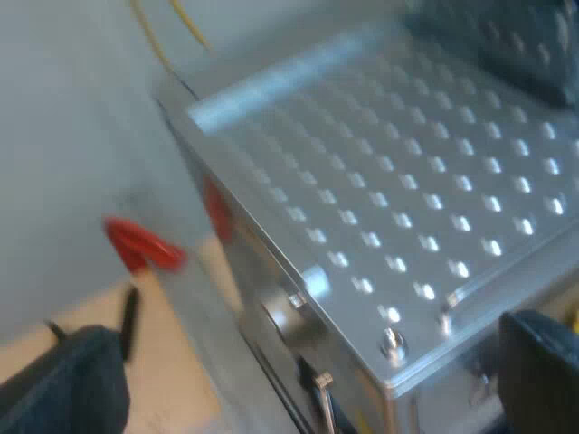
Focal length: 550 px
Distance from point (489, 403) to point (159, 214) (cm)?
53.2 centimeters.
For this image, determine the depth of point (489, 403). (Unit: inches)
10.1 inches.
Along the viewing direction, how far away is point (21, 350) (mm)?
644 millimeters.
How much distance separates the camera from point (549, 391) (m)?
0.101 meters.
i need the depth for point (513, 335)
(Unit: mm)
116 millimeters.
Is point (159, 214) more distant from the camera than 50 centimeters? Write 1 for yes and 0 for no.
1
